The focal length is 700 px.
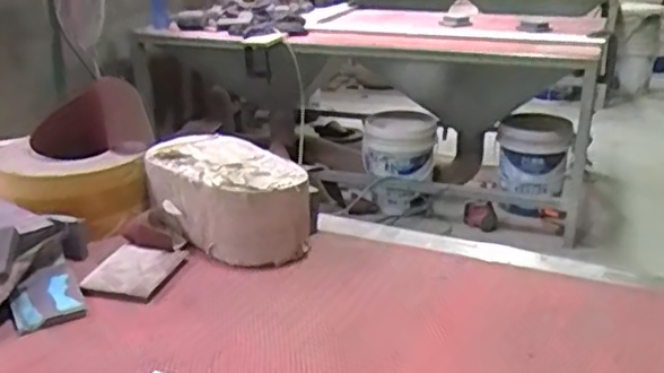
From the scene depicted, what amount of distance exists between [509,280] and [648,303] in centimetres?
16.9

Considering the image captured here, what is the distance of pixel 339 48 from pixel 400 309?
74.82 inches

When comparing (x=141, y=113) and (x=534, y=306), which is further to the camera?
(x=141, y=113)

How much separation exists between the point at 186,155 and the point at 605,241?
6.103 ft

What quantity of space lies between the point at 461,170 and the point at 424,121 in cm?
30.9

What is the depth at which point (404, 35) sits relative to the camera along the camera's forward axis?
103.26 inches

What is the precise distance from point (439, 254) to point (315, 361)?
0.311 metres

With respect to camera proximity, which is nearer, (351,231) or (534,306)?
(534,306)

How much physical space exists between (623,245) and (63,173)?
2011mm

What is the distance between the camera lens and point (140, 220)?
3.289 ft

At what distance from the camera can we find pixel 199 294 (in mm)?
900

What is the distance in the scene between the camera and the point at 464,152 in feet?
9.254

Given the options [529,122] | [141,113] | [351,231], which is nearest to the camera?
[351,231]

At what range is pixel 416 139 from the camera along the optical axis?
258.1 cm

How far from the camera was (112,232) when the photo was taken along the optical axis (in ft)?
3.351

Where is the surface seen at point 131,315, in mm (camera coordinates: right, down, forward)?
(-244, 158, 849)

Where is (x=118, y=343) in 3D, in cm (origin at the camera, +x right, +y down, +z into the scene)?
(-24.7, 18.0, 80.2)

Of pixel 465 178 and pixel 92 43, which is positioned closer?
pixel 92 43

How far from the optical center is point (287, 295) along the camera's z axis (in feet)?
2.924

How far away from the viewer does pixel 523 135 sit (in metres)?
2.691

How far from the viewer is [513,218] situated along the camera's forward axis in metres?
2.543

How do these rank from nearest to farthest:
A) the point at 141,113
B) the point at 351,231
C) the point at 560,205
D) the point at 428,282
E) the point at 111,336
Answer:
the point at 111,336 → the point at 428,282 → the point at 351,231 → the point at 141,113 → the point at 560,205

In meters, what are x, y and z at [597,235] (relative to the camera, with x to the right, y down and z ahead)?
(0.946, 0.175, 2.476)
